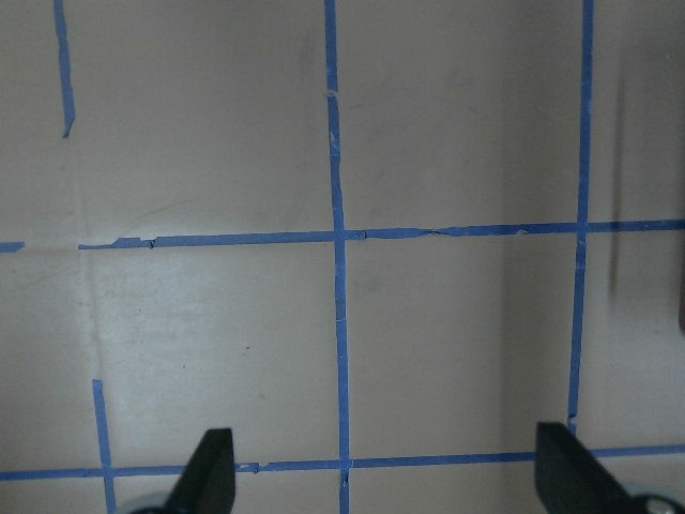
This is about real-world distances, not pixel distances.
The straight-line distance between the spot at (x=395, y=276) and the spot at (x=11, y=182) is 37.4 cm.
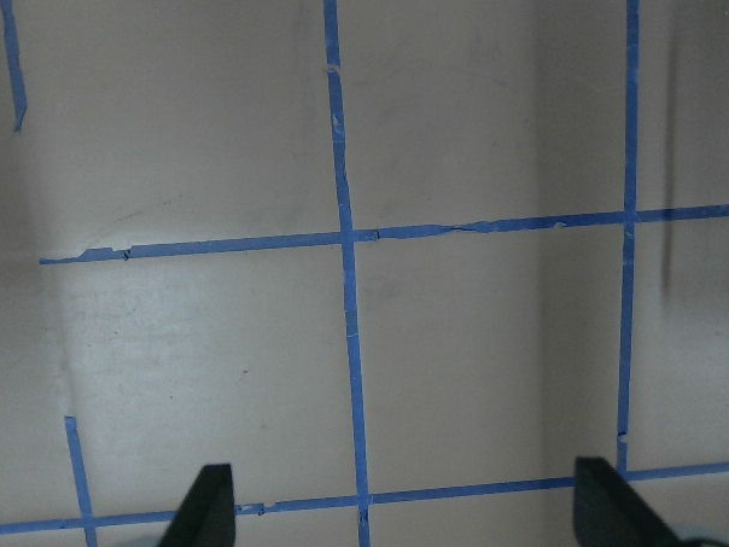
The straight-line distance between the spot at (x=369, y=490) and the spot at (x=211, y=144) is 32.9 cm.
